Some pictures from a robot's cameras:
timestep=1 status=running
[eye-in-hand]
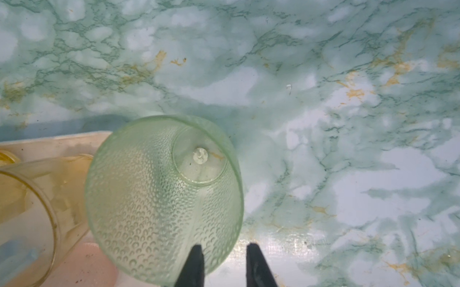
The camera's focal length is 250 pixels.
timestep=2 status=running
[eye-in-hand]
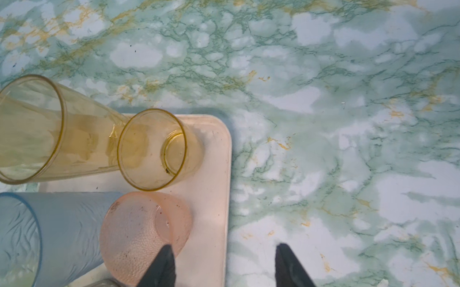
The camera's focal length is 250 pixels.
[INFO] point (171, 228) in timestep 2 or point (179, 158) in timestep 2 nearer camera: point (171, 228) in timestep 2
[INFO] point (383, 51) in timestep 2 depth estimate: 27.3 centimetres
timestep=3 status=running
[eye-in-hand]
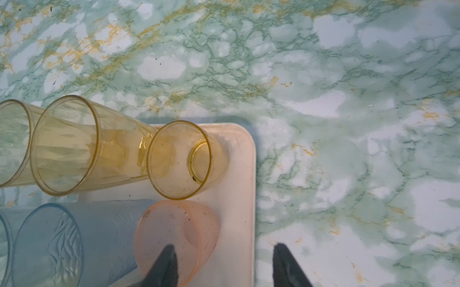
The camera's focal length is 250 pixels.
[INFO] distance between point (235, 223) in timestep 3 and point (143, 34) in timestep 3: 30.4 centimetres
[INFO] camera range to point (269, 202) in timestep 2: 28.3 centimetres
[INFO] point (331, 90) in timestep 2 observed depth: 28.0 centimetres
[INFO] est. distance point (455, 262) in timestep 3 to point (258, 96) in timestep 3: 23.8 centimetres
